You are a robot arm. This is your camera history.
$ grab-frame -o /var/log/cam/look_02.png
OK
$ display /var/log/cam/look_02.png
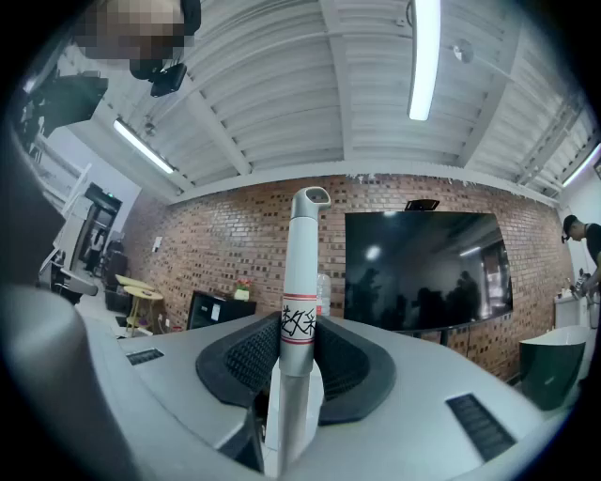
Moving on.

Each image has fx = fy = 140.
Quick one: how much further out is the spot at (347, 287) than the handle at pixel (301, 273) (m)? 0.70m
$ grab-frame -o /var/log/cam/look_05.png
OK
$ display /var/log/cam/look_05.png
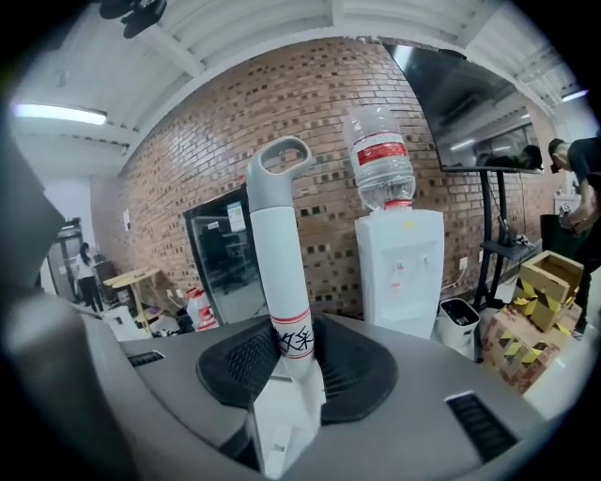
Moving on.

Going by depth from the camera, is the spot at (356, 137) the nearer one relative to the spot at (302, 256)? Yes
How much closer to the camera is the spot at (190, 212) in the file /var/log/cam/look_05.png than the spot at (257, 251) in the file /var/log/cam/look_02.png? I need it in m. 0.92m
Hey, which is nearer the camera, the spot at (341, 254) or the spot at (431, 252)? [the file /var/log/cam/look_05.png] The spot at (431, 252)
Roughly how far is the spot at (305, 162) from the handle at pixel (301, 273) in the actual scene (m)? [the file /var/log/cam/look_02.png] 2.26m
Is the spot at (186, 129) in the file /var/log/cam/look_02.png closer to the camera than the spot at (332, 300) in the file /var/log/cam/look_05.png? No
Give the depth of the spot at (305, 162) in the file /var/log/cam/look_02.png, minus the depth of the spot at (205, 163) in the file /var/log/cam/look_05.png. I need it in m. 1.01m
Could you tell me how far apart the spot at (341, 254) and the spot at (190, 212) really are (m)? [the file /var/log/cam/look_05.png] 0.90m
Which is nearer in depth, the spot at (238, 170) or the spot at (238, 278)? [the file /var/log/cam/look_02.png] The spot at (238, 278)
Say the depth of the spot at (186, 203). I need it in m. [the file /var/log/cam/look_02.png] 2.42m
